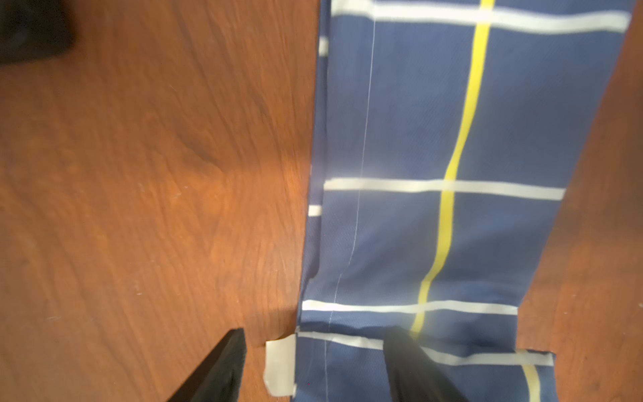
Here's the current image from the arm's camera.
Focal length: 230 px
[request] lateral/vertical alignment correction for the white tag
In inches, please.
[reply] Left by 1.5 in, then down by 5.0 in.
[request] If the gripper moves 1.8 in in the direction it points, is it still short of the white tag, or not?
[reply] Yes.
